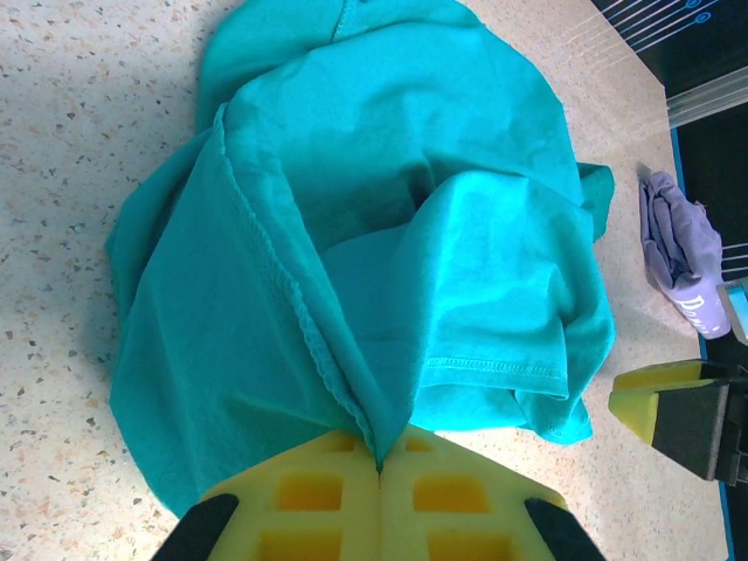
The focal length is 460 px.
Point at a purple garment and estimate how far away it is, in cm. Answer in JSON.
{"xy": [681, 244], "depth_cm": 53.6}
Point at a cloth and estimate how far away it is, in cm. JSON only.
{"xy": [359, 257], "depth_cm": 21.8}
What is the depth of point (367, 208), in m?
0.251
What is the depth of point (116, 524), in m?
0.168
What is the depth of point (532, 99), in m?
0.326
